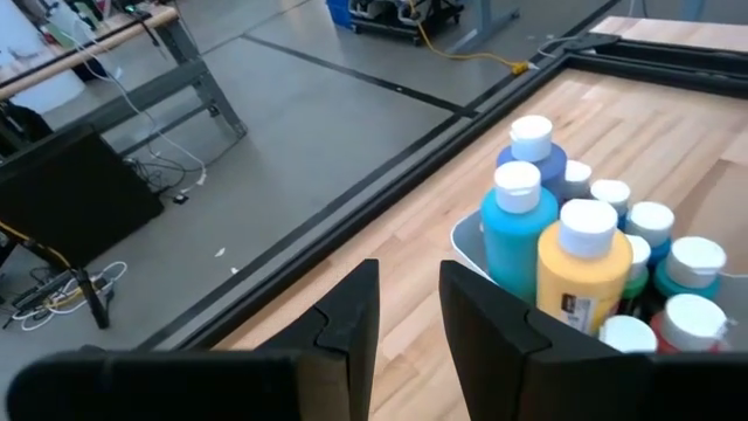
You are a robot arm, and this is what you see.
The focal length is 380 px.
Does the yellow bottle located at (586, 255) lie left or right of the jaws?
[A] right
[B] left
A
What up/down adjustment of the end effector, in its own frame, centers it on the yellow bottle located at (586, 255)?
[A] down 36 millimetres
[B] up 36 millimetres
A
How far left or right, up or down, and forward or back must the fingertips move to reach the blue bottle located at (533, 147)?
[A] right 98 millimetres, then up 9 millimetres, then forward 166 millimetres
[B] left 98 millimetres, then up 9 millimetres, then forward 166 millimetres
A
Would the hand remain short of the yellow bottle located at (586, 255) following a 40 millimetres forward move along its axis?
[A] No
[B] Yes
B
